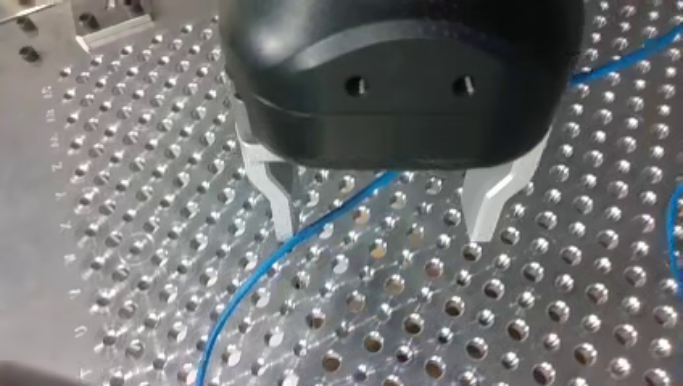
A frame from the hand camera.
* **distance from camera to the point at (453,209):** 24.5 cm
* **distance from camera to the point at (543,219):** 23.8 cm
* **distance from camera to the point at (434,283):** 22.8 cm
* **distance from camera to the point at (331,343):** 22.0 cm
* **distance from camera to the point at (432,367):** 21.2 cm
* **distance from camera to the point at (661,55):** 27.9 cm
